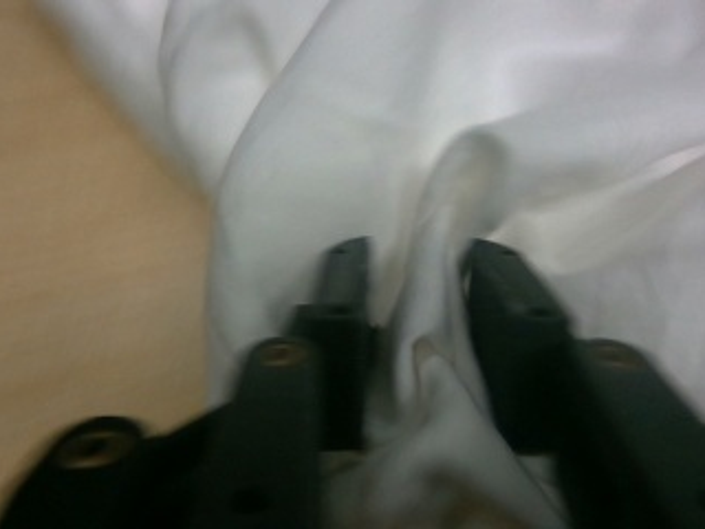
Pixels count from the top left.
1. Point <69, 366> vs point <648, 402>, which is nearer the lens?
point <648, 402>
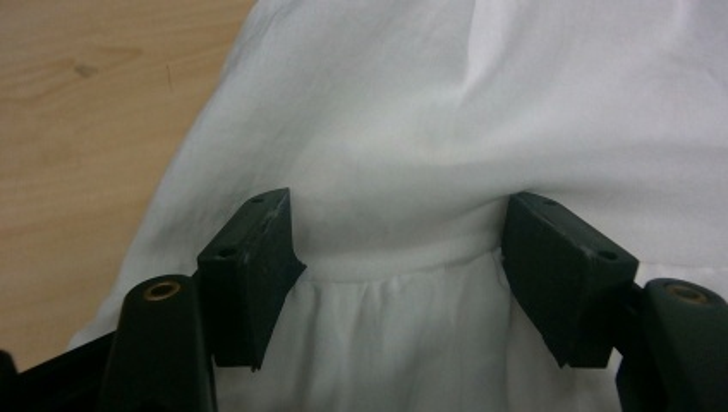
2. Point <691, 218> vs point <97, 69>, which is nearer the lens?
point <691, 218>
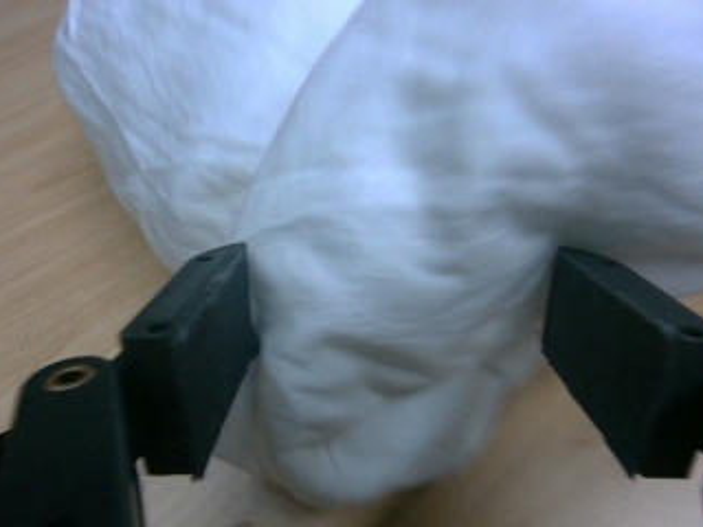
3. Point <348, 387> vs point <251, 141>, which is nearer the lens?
point <348, 387>
